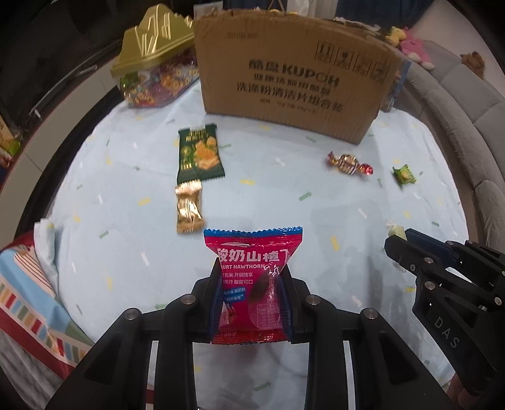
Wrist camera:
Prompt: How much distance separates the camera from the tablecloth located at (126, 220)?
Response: The tablecloth sits about 18 centimeters away.

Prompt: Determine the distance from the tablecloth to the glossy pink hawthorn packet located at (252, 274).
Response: About 16 centimeters apart.

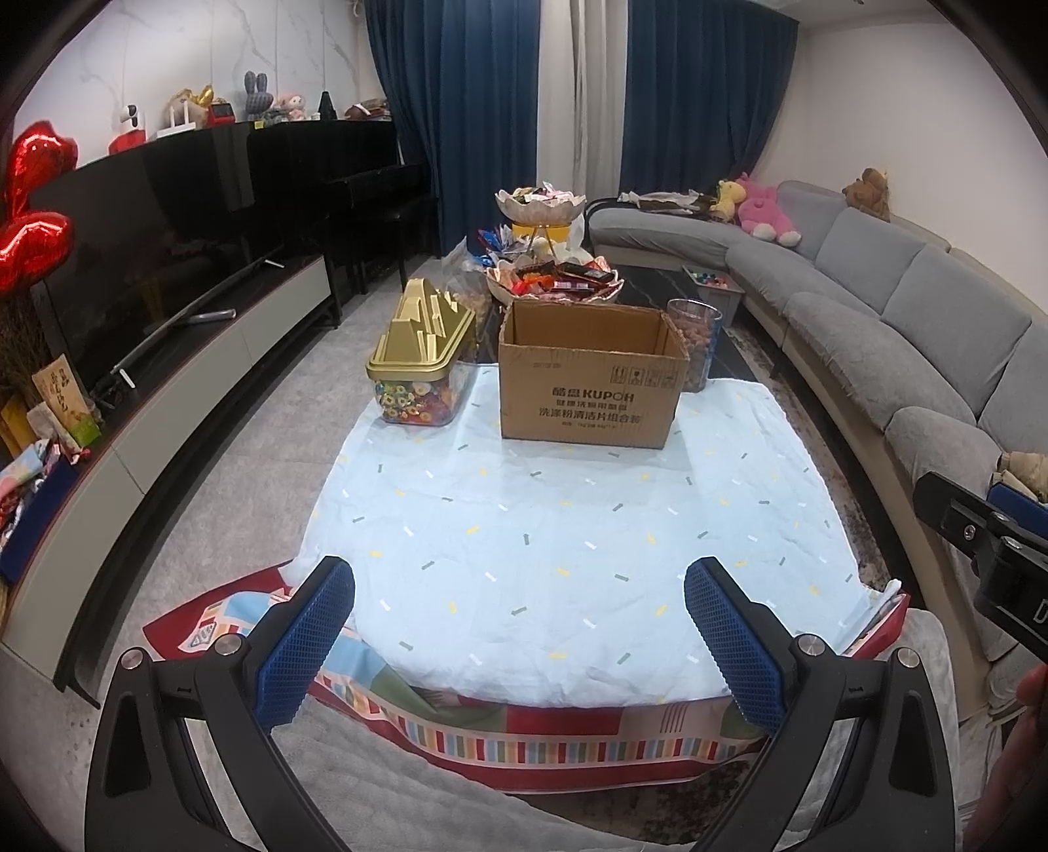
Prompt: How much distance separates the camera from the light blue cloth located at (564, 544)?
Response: The light blue cloth located at (564, 544) sits about 43 centimeters away.

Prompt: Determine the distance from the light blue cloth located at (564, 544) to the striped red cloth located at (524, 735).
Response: About 23 centimeters apart.

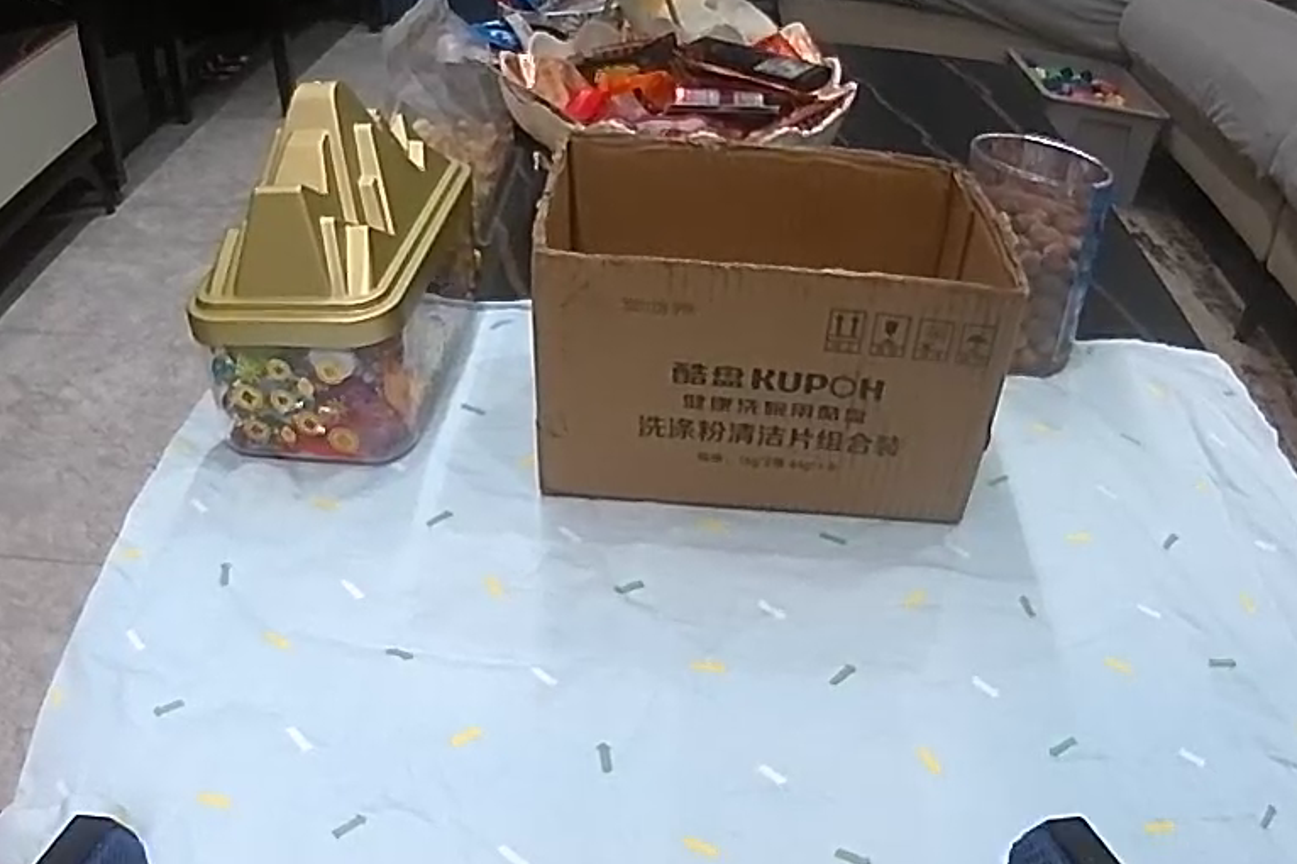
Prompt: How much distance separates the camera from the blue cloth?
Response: The blue cloth sits about 43 centimeters away.

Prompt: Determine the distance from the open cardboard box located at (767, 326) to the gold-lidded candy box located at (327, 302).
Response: About 22 centimeters apart.

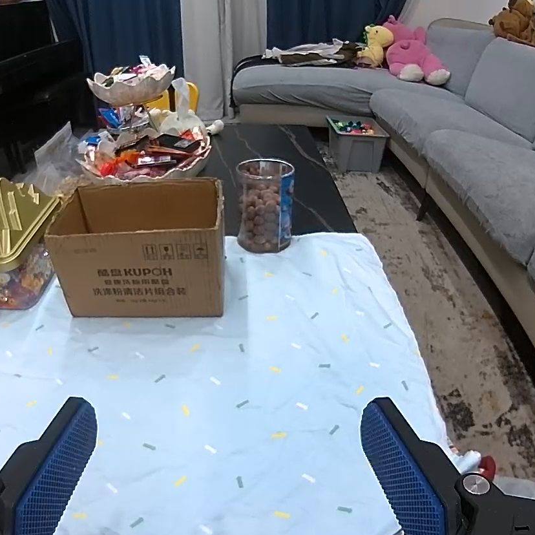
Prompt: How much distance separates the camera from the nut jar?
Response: The nut jar sits about 64 centimeters away.

